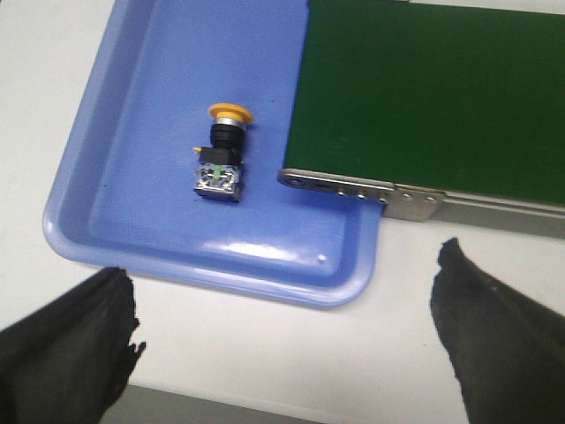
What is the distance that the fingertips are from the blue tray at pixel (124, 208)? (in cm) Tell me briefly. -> The fingertips are 29.0 centimetres from the blue tray.
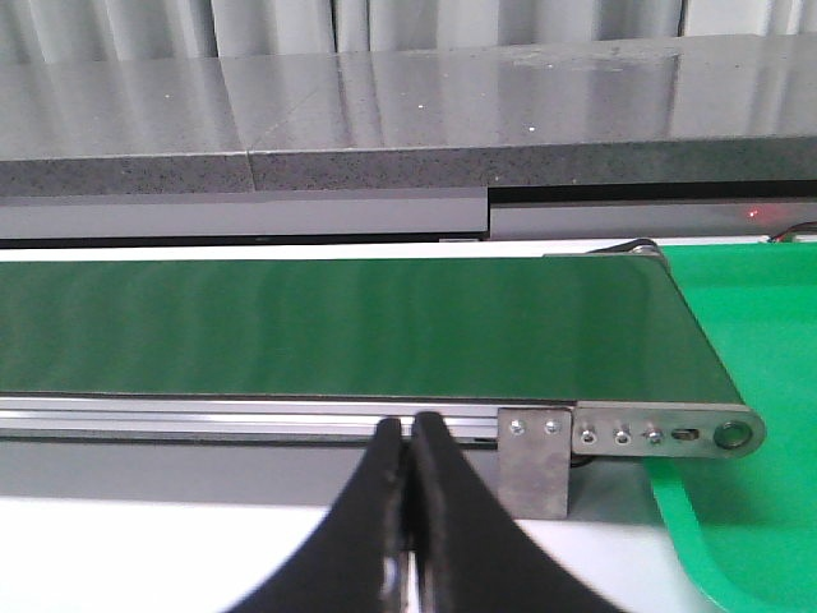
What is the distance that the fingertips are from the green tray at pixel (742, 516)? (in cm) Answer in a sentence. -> The fingertips are 25.3 centimetres from the green tray at pixel (742, 516).
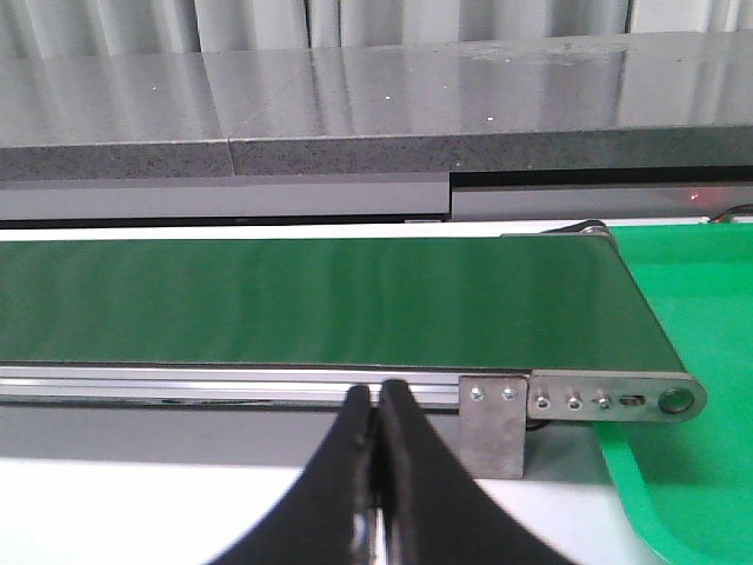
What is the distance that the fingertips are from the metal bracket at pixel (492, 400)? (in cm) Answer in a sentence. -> The fingertips are 18.1 centimetres from the metal bracket at pixel (492, 400).
